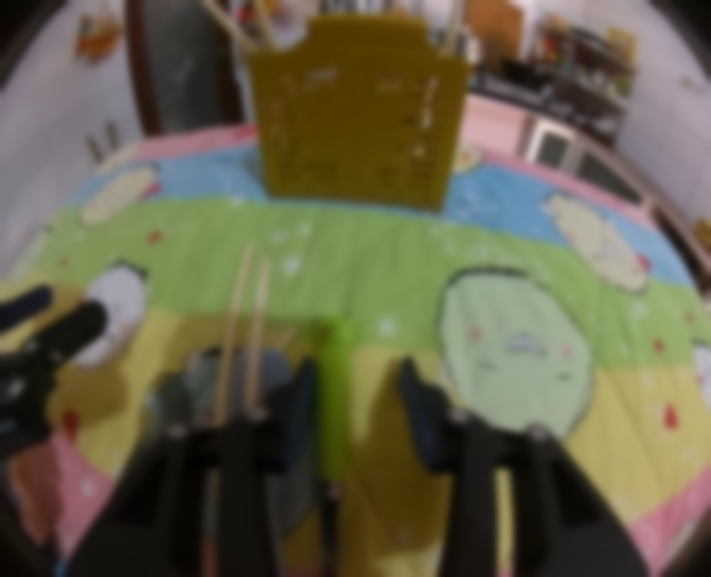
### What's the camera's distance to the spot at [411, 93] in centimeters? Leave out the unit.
14.3

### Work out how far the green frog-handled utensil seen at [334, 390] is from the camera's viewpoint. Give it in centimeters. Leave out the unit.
11.3

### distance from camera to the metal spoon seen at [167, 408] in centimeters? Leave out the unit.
10.7

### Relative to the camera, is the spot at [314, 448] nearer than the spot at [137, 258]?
Yes

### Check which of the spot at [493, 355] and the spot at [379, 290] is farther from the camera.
spot at [379, 290]

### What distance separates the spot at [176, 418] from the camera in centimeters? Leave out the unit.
10.4

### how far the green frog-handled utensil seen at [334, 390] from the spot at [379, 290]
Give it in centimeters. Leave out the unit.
6.6

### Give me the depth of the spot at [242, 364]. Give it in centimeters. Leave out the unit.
12.0

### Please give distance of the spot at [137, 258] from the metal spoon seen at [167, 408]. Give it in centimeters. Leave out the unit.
13.9

